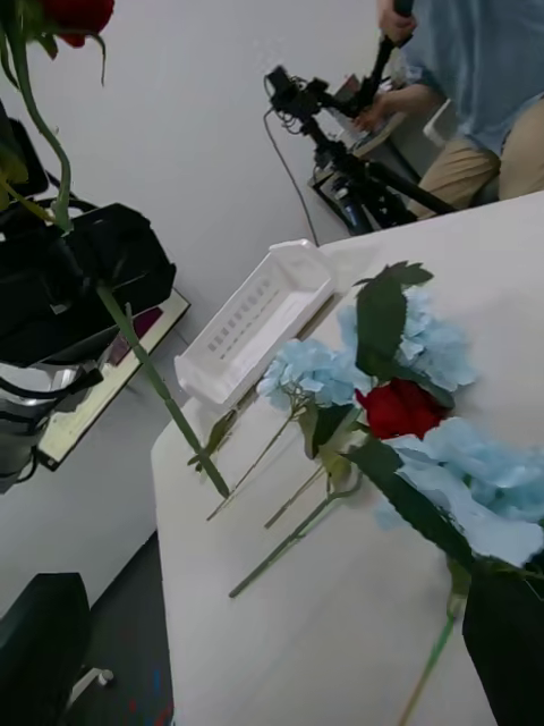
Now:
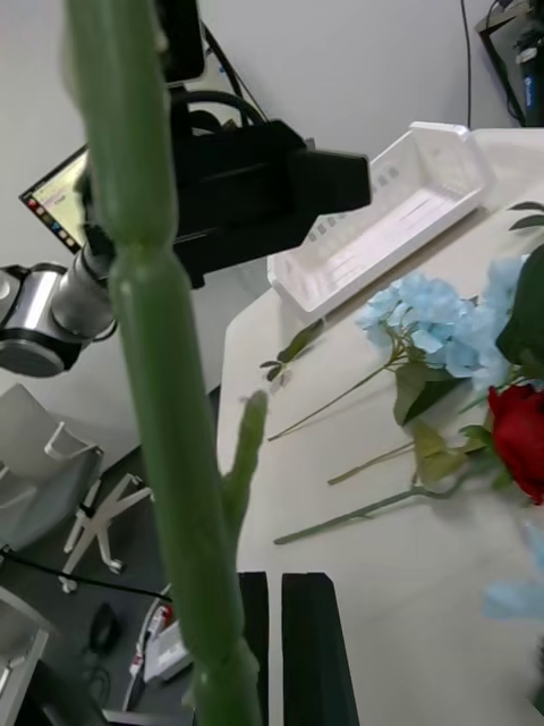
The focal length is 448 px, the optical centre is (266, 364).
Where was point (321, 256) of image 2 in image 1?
[224, 362]
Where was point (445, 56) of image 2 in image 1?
[292, 205]
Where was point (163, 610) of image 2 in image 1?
out of view
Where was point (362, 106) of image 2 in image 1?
[235, 249]
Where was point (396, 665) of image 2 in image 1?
[346, 632]
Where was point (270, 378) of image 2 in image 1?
[198, 469]
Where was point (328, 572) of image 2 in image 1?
[279, 595]
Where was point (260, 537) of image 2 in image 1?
[214, 600]
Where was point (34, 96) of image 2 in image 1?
out of view
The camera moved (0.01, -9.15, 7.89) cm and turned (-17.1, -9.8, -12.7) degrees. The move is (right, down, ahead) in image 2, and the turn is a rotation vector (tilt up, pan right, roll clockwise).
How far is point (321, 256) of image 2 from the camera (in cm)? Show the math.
In image 1: (224, 362)
Lens distortion: small
Corrected for the turn = (224, 362) rotated by (17.1, 9.8, 12.7) degrees = (318, 224)
Shift in y = 224 - 256 = -32 px
Pixels from centre = 224 - 364 = -140 px
Depth = (focal length * move down - pixels from centre * move ahead) / shift = (448 * (-9.15) - (-140) * 7.89) / (-32) = (-4099.2 - (-1104.6)) / (-32) = -2994.6 / (-32) = 93.6 cm
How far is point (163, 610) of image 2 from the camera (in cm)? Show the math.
In image 1: out of view, so can't triangulate
Depth by eye: about 166.5 cm
